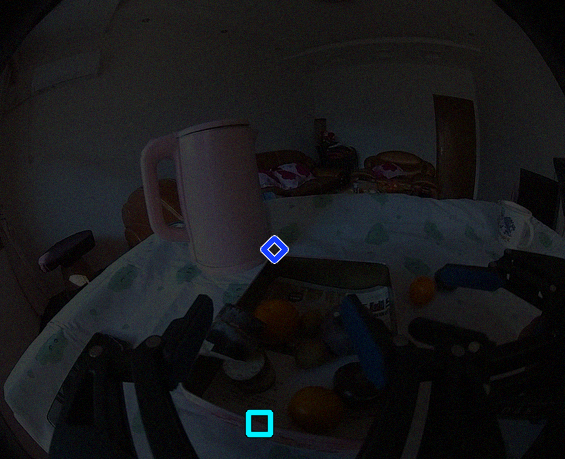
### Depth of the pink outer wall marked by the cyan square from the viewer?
around 9.0 centimetres

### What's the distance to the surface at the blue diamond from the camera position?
around 38.9 centimetres

